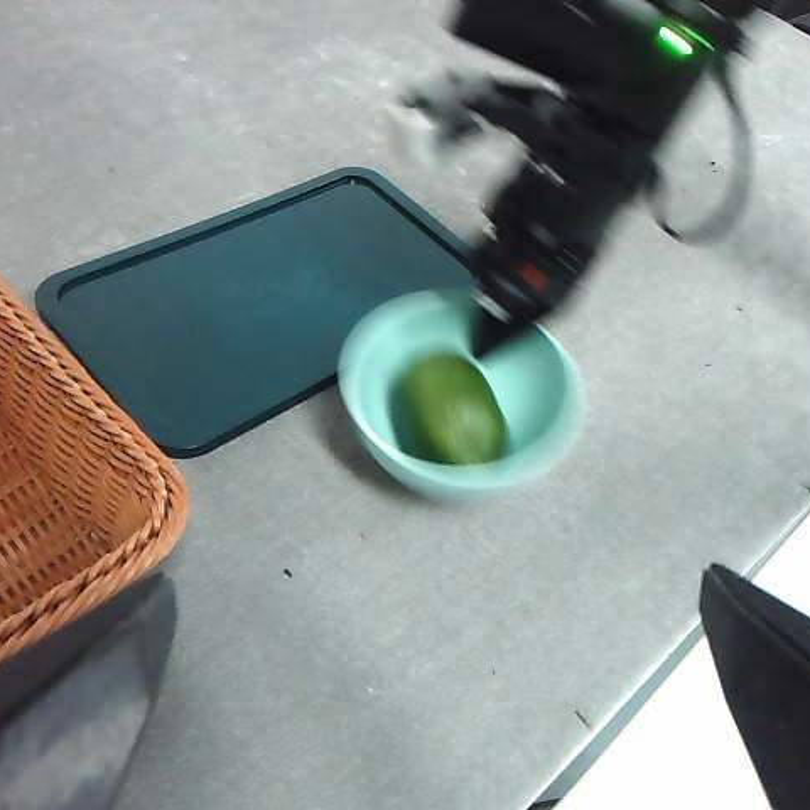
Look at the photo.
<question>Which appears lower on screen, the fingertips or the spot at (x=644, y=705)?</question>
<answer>The spot at (x=644, y=705) is lower in the image.</answer>
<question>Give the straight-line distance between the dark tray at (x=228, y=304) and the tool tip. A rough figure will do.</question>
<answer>40cm.</answer>
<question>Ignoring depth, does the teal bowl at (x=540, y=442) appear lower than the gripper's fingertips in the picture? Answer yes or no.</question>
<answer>No.</answer>
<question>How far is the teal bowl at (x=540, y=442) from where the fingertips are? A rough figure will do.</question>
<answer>About 29cm.</answer>
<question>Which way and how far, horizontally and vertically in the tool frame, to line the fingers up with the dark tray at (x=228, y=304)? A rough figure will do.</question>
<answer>It's 14cm left and 4cm down.</answer>
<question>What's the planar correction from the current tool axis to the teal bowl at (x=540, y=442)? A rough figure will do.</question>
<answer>Go 5cm right and 9cm down.</answer>
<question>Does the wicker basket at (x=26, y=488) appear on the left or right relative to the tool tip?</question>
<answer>Going by the photo, left.</answer>
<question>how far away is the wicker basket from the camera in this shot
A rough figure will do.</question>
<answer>38cm.</answer>
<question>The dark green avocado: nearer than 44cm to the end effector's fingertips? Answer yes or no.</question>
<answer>Yes</answer>
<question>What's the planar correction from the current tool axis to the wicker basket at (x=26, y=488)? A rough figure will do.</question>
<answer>It's 20cm left and 10cm down.</answer>
